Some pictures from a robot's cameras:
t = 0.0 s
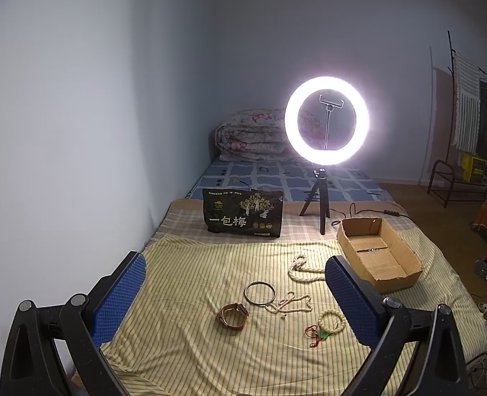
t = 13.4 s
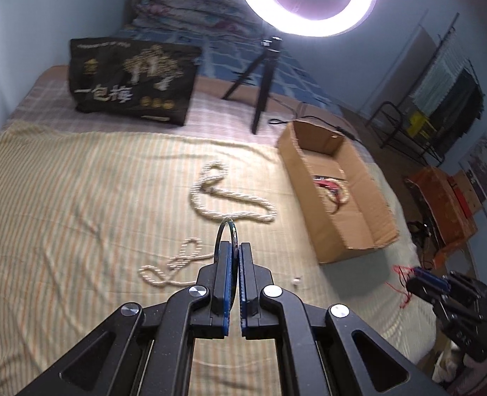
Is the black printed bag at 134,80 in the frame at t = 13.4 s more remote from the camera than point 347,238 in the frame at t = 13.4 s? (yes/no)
No
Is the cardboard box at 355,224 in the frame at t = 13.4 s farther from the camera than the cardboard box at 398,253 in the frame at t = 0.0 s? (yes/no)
No
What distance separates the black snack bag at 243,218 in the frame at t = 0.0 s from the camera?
65.2 cm
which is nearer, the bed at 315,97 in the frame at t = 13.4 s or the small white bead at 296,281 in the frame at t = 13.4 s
The small white bead
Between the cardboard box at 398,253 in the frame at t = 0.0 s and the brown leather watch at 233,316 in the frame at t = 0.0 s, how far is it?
49.0 cm
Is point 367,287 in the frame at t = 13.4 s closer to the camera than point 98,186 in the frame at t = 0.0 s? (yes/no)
Yes
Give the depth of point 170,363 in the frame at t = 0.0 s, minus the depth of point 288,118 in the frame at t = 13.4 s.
-24.0 cm
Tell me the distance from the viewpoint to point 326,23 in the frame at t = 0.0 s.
134.2 cm
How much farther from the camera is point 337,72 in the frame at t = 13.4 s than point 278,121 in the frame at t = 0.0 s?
31.5 cm
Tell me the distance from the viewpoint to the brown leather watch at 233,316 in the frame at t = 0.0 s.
40.5 cm
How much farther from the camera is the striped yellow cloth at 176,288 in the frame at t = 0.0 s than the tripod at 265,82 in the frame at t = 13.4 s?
7.5 cm
